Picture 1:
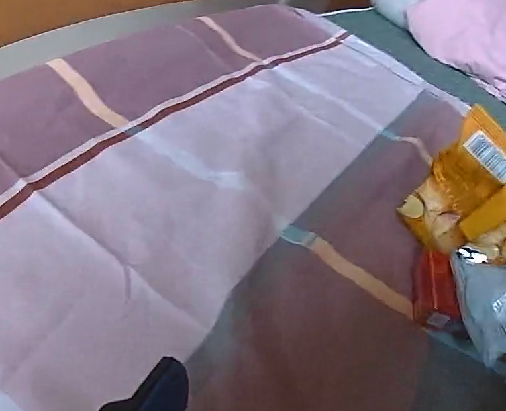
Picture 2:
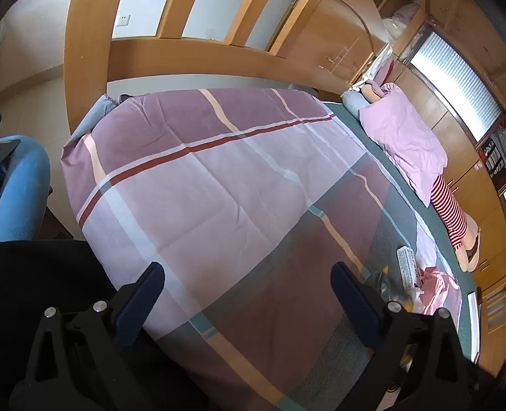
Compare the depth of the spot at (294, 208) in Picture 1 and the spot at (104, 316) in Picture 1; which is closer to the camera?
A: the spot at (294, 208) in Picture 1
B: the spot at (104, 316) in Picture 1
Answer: B: the spot at (104, 316) in Picture 1
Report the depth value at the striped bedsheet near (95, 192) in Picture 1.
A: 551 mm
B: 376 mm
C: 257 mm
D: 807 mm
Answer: C: 257 mm
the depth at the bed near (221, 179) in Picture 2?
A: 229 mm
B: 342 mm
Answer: A: 229 mm
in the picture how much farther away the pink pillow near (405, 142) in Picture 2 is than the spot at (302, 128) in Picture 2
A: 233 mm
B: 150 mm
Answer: A: 233 mm
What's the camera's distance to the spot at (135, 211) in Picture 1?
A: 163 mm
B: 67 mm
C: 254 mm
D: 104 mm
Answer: C: 254 mm
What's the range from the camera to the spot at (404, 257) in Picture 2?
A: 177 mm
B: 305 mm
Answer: B: 305 mm
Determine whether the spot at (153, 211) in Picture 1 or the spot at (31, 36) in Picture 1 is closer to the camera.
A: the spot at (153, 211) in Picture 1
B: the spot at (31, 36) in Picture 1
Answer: A: the spot at (153, 211) in Picture 1
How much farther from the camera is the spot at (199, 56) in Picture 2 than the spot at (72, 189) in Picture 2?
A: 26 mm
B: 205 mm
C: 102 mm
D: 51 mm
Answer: C: 102 mm
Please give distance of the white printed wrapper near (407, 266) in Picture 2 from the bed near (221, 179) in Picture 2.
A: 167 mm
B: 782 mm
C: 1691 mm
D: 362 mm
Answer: D: 362 mm
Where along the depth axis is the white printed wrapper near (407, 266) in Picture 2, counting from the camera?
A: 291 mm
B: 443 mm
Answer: A: 291 mm
